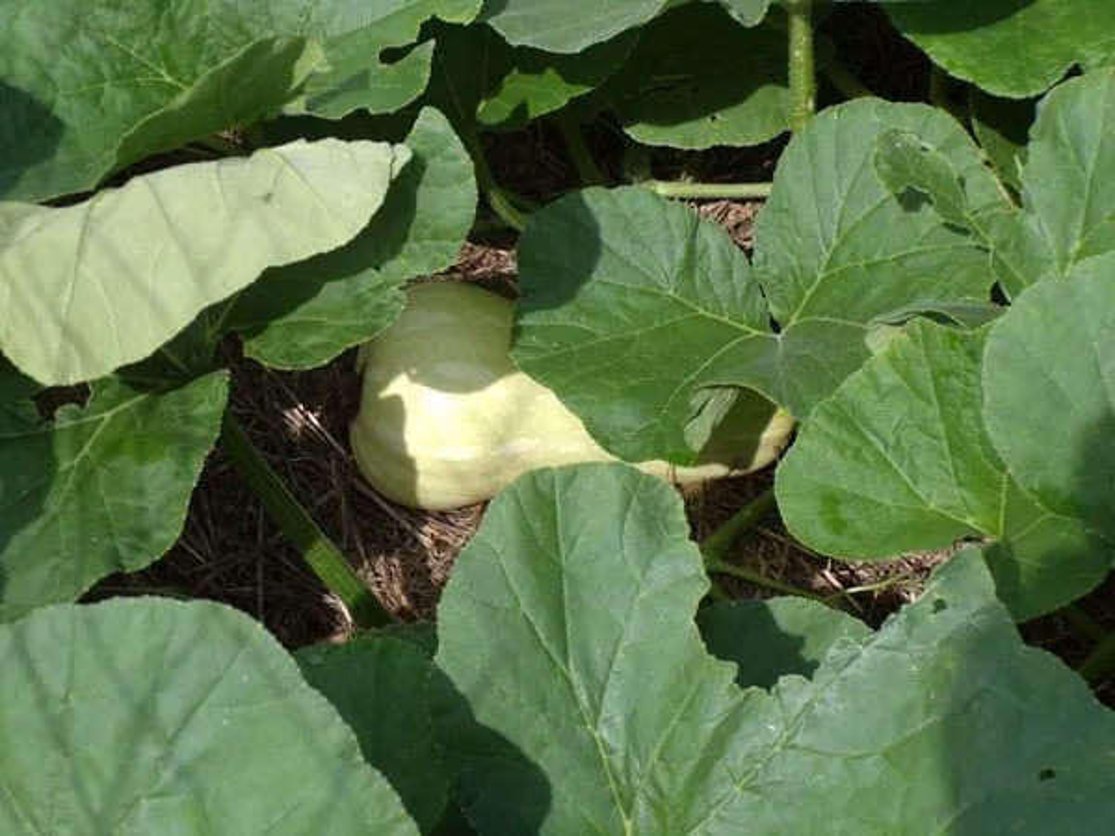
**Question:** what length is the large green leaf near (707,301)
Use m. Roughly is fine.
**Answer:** 0.3m

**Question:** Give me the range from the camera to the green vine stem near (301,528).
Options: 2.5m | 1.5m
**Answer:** 1.5m

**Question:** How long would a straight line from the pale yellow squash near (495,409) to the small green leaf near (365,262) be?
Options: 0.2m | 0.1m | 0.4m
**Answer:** 0.2m

